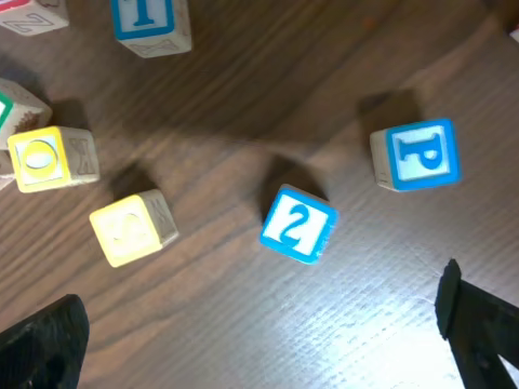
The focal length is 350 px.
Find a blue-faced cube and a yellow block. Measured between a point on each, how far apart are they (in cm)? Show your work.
Blue-faced cube: pixel (415, 147), depth ≈ 16.0 cm
Yellow block: pixel (36, 146), depth ≈ 17.6 cm
Offset across the image ≈ 18.5 cm
Depth offset = 17.6 - 16.0 = 1.6 cm
Distance = √(offset across the image² + depth offset²) = √(18.5² + 1.6²) = 18.6 cm
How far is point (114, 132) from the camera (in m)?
0.205
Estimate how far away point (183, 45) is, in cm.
18.6
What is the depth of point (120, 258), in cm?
18.0
